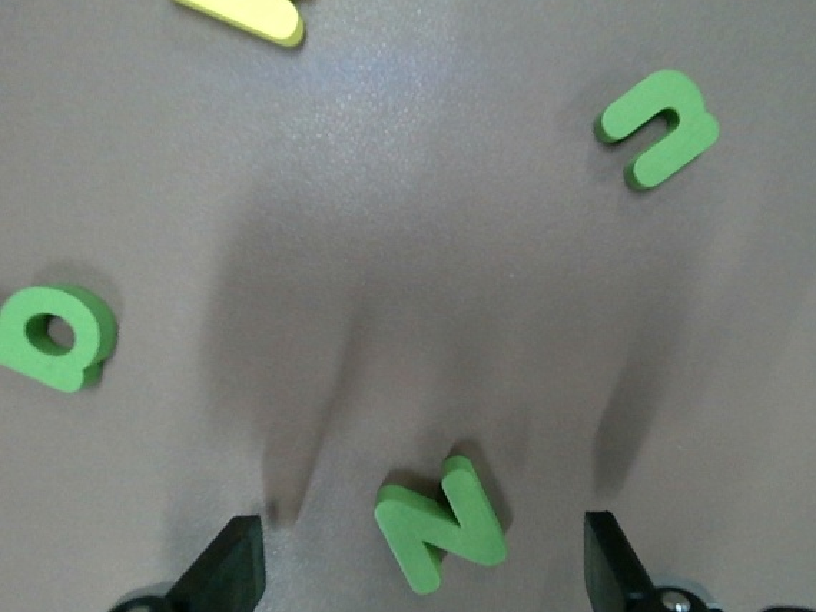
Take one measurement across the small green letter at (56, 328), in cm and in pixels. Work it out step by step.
Real size ≈ 2.5 cm
Edges: (34, 378), (77, 286)
Size in the image = √((77 - 34)² + (378 - 286)²) = 102 px
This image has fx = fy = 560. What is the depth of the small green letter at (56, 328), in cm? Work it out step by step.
Distance from the camera = focal length · real size / size in the image = 560 · 2.5 / 102 = 13.7 cm
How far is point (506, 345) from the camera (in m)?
0.15
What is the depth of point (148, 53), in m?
0.13
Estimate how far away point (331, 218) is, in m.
0.14
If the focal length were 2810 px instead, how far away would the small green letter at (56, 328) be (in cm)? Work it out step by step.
Distance from the camera = focal length · real size / size in the image = 2810 · 2.5 / 102 = 68.9 cm
